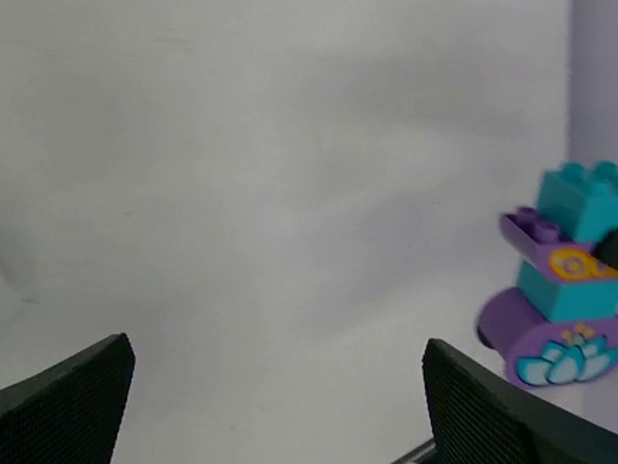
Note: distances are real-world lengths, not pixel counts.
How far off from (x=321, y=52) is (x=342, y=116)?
52mm

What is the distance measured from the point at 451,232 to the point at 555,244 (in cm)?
36.4

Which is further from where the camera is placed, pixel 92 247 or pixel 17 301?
pixel 92 247

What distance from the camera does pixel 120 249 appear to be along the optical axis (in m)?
0.345

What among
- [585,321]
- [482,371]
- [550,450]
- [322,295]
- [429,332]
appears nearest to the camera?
[550,450]

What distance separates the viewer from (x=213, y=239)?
39.0 centimetres

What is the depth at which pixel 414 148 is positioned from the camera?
527 mm

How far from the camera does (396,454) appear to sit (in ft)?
1.783

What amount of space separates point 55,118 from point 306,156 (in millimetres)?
189

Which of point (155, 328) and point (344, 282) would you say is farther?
point (344, 282)

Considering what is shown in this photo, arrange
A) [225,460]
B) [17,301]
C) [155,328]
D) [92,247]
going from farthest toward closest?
[225,460]
[155,328]
[92,247]
[17,301]

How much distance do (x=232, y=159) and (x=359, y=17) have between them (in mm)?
172

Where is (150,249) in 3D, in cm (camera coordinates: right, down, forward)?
(-10.2, 1.2, 35.9)

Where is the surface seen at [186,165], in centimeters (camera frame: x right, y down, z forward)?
(-8.1, -4.3, 37.3)

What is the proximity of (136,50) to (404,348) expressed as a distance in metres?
0.354

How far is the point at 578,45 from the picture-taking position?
2.399 feet

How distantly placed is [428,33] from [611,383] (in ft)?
1.858

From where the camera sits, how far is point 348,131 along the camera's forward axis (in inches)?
18.51

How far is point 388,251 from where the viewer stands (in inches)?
20.21

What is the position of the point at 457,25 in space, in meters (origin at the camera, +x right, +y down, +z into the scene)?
(0.142, -0.198, 0.558)

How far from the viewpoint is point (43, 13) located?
0.310 m

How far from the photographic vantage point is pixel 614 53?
2.308 ft

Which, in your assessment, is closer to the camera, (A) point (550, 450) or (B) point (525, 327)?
(A) point (550, 450)
